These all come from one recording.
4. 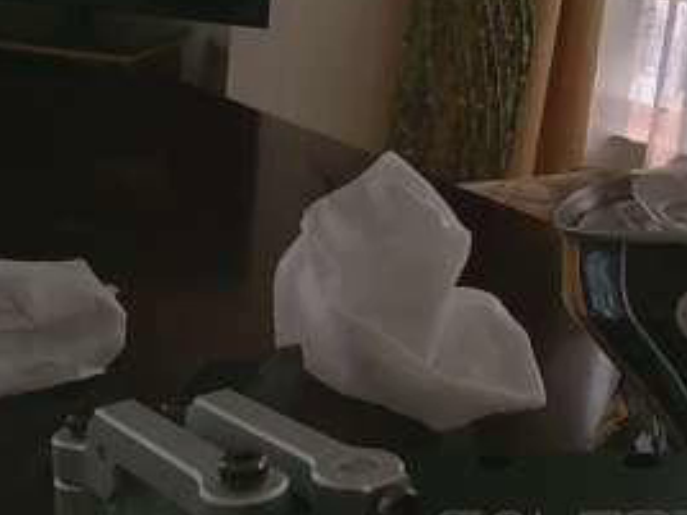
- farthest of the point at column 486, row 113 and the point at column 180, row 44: The point at column 180, row 44.
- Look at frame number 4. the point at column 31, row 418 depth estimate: 0.32 m.
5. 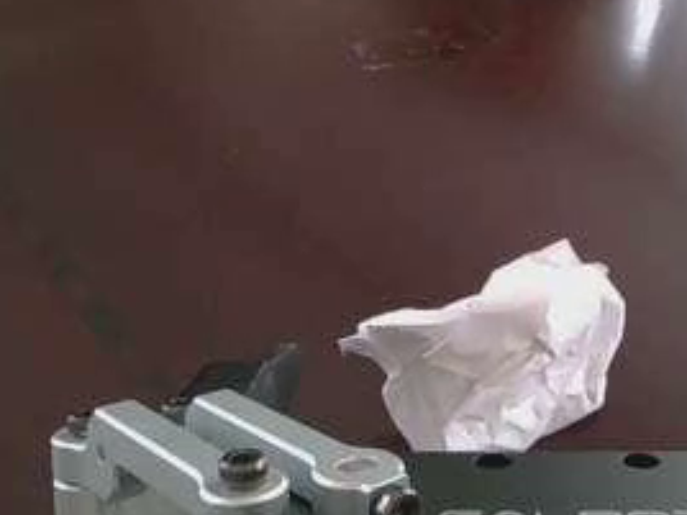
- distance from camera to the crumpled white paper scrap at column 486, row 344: 0.23 m.
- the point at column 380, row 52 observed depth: 0.37 m.
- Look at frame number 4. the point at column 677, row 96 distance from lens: 2.56 m.
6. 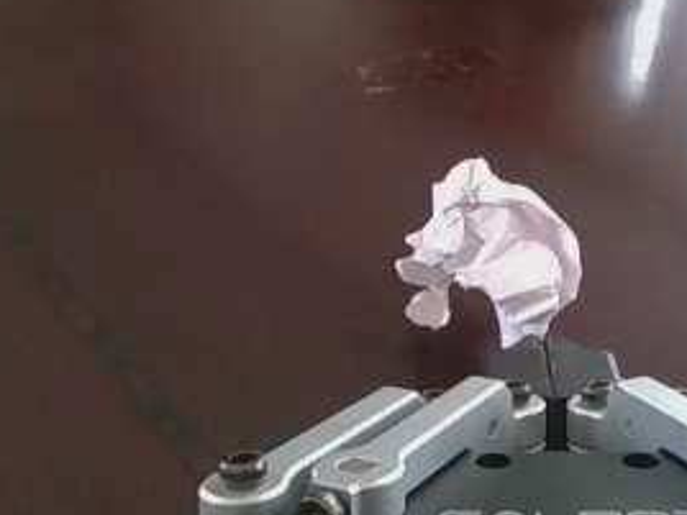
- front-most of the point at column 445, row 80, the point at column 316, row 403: The point at column 316, row 403.
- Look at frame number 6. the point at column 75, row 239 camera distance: 0.29 m.
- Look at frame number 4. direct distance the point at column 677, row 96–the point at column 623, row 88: 0.20 m.
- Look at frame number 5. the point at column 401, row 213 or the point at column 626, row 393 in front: The point at column 626, row 393.
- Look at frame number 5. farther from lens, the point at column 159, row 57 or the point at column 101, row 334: The point at column 159, row 57.
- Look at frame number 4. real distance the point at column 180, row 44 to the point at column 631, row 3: 1.24 m.
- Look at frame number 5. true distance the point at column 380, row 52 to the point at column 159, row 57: 0.08 m.
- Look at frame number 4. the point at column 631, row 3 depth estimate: 2.67 m.
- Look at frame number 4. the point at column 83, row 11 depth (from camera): 2.56 m.
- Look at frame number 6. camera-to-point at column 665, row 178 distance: 0.31 m.
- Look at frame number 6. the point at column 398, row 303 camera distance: 0.27 m.
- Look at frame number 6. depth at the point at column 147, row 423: 0.24 m.
